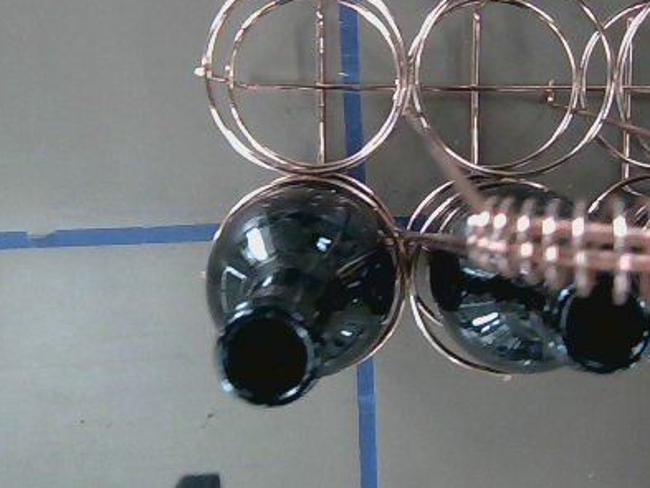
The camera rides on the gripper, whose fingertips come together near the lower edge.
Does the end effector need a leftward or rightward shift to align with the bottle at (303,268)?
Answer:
left
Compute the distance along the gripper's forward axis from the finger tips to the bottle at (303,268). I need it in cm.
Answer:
8.4 cm
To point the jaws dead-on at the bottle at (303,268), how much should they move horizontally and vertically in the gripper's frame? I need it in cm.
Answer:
left by 4.1 cm, up by 3.1 cm
